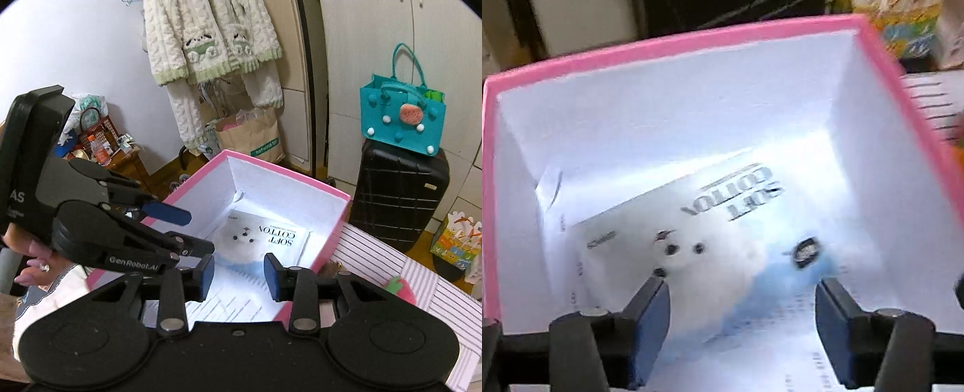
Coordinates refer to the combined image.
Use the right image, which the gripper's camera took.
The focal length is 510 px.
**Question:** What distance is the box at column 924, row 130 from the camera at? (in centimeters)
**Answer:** 22.3 cm

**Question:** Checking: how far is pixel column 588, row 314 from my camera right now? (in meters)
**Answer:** 0.273 m

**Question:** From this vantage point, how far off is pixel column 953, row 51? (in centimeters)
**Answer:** 117.2 cm

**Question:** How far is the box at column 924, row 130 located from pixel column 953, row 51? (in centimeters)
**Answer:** 111.8 cm

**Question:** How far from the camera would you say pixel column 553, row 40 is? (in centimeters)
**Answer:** 103.3 cm

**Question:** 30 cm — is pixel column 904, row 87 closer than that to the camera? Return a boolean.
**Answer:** true

